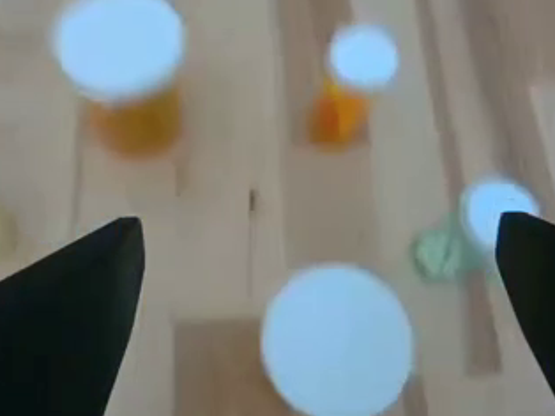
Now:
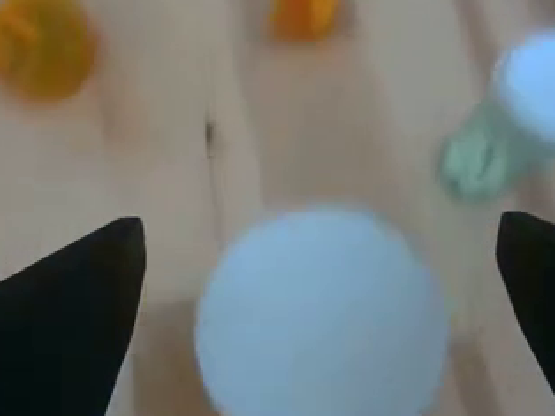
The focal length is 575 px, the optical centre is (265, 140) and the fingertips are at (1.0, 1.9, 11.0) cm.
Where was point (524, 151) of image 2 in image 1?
[470, 256]
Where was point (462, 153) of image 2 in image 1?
[430, 247]
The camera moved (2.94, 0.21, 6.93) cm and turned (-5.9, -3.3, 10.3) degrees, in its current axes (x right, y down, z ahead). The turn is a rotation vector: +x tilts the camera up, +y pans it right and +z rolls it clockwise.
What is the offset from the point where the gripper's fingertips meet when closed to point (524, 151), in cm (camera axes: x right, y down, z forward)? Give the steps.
Same point in image 1: (470, 256)
Lens distortion: small
Corrected for the turn = (470, 256) rotated by (5.9, 3.3, -10.3) degrees = (518, 156)
Parallax in x = 518 - 524 = -6 px, too small to triangulate
Estimated depth: about 13.4 cm
Right of the camera = (x - centre x) * depth / focal length = (524 - 265) * 13.4 / 575 = 6.0 cm
Down from the camera = (y - centre y) * depth / focal length = (151 - 140) * 13.4 / 575 = 0.3 cm
From the fingertips = (right, down, depth) - fingertips = (6.0, 0.3, 13.4) - (1.0, 1.9, 11.0) = (5.0, -1.6, 2.4) cm
Would the fingertips close on that exact spot? no
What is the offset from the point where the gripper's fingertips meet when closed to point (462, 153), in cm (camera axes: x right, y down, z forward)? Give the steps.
Same point in image 1: (430, 247)
Lens distortion: small
Corrected for the turn = (430, 247) rotated by (5.9, 3.3, -10.3) degrees = (476, 154)
Parallax in x = 476 - 462 = 14 px
Pixels from centre = 476 - 265 = 211 px
Depth = (focal length * move right - pixels from centre * move ahead) / parallax = (575 * 2.94 - 211 * 6.93) / 14 = (1690.5 - 1462.23) / 14 = 228.27 / 14 = 16.3 cm
Right of the camera = (x - centre x) * depth / focal length = (462 - 265) * 16.3 / 575 = 5.6 cm
Down from the camera = (y - centre y) * depth / focal length = (153 - 140) * 16.3 / 575 = 0.4 cm
From the fingertips = (right, down, depth) - fingertips = (5.6, 0.4, 16.3) - (1.0, 1.9, 11.0) = (4.6, -1.5, 5.3) cm
Would the fingertips close on that exact spot? no
